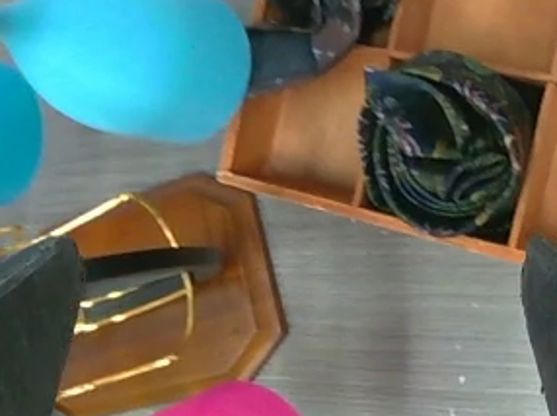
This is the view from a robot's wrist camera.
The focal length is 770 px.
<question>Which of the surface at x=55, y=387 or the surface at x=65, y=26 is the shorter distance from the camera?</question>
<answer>the surface at x=55, y=387</answer>
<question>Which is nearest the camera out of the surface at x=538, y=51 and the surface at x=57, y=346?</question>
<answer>the surface at x=57, y=346</answer>
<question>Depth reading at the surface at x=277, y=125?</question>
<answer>0.475 meters</answer>
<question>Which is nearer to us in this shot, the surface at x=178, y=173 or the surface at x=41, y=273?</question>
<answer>the surface at x=41, y=273</answer>
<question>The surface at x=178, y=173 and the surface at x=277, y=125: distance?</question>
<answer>0.083 meters</answer>
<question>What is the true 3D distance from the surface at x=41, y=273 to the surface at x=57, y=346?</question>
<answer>0.017 meters</answer>
